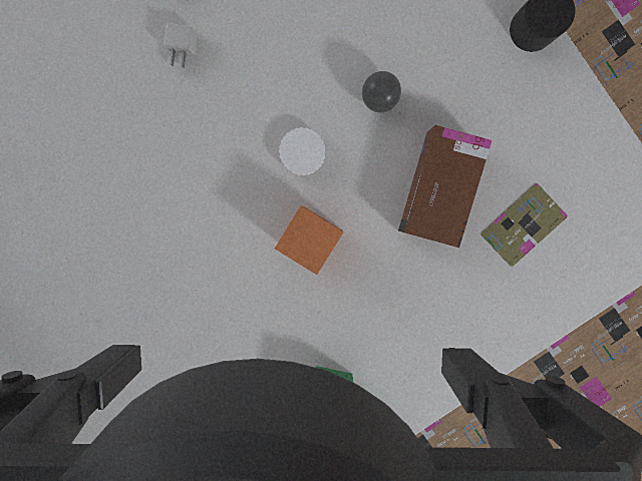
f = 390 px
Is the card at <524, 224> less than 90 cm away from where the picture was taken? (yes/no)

yes

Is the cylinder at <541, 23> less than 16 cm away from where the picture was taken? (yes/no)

no

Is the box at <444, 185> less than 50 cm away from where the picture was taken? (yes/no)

yes

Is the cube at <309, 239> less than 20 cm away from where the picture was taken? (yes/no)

no

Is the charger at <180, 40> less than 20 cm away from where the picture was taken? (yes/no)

no

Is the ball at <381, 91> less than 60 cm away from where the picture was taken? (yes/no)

yes

